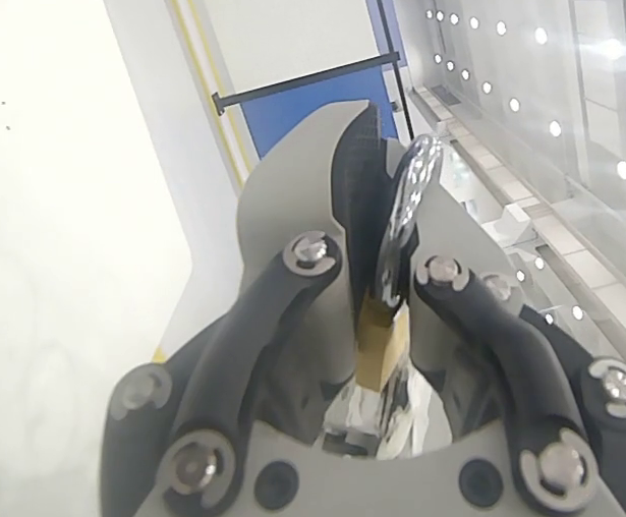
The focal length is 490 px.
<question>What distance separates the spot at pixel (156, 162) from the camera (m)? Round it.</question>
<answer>0.63 metres</answer>
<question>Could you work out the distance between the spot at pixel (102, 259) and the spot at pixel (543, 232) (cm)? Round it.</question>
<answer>693 centimetres</answer>
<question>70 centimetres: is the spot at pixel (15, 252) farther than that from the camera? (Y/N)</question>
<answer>N</answer>
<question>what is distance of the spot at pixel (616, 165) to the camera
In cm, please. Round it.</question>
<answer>524 centimetres</answer>
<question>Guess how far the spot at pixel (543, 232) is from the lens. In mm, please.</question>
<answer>6517 millimetres</answer>
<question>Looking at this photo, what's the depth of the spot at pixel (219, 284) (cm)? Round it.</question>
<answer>265 centimetres</answer>
